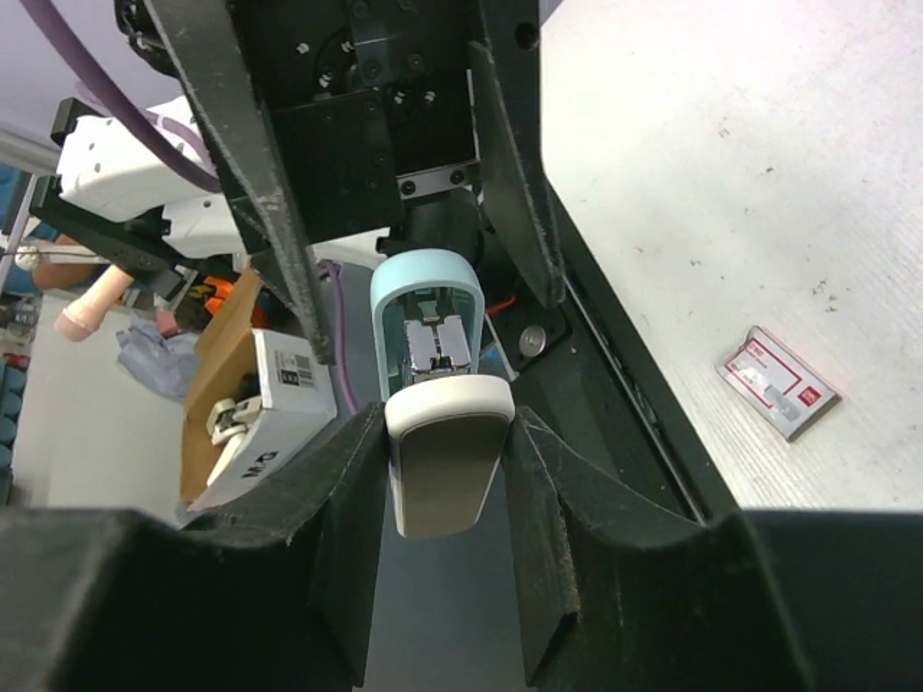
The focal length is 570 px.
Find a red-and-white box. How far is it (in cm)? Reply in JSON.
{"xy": [776, 381], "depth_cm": 35.5}
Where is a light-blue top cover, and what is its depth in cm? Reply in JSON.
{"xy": [426, 297], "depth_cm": 14.5}
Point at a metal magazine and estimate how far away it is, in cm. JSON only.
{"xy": [436, 346], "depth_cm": 13.9}
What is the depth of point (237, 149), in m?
0.156
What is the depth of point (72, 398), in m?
2.397
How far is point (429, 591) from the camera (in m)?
0.550
